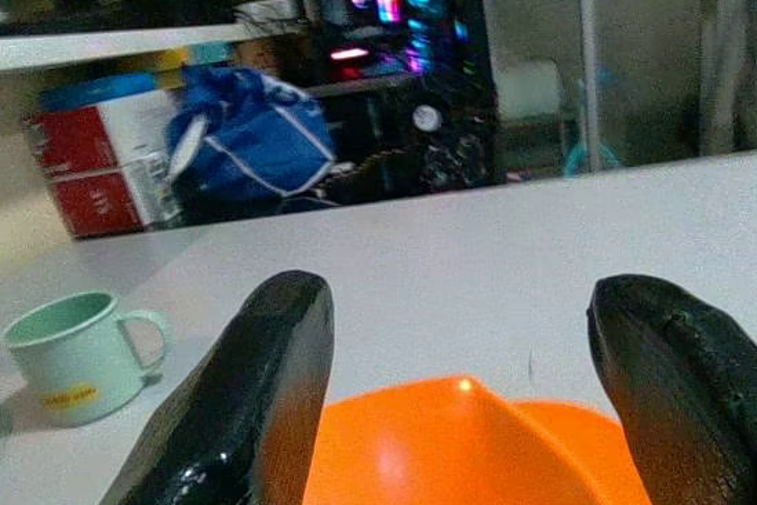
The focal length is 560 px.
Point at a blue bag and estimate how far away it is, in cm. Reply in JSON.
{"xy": [248, 134], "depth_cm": 91.7}
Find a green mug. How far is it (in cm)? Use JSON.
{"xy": [71, 345], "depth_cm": 39.4}
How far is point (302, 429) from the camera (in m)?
0.08
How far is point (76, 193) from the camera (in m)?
0.92
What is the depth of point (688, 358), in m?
0.07
